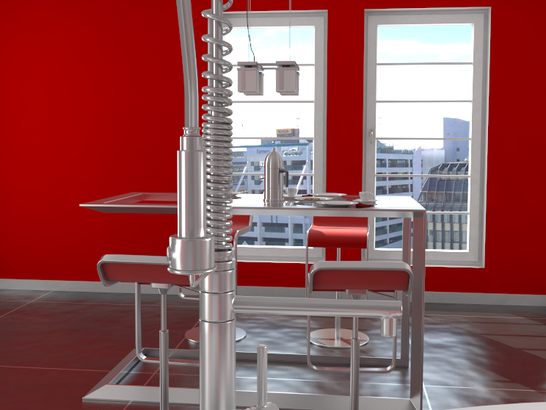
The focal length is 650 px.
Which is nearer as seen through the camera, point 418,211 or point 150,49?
point 418,211

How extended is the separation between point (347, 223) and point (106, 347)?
1.79 metres

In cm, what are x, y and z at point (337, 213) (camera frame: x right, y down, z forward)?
(31, 4, 316)

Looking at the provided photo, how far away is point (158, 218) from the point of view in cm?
562

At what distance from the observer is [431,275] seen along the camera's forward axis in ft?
17.7

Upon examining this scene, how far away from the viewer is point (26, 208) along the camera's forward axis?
18.9 ft

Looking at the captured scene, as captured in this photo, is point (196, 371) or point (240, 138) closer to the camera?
point (196, 371)

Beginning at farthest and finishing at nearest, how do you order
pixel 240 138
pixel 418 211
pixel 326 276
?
pixel 240 138
pixel 418 211
pixel 326 276

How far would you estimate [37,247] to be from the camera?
5774 mm

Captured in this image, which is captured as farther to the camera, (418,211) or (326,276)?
(418,211)

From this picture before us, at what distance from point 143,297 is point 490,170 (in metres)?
3.07

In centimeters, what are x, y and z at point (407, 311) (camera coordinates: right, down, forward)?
(79, 62, 382)

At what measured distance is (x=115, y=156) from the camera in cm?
562

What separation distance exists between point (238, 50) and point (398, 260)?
225 centimetres

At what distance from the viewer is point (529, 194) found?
5.24 meters

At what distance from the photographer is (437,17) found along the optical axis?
17.4ft

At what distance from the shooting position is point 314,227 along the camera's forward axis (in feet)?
14.5

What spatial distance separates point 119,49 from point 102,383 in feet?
10.1

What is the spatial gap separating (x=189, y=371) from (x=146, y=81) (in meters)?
2.73

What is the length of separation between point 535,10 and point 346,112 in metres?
1.68

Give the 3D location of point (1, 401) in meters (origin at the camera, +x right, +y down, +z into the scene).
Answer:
(-1.37, 0.99, 3.33)

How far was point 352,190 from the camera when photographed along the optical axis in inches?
213

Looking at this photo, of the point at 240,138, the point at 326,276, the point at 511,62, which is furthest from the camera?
the point at 240,138
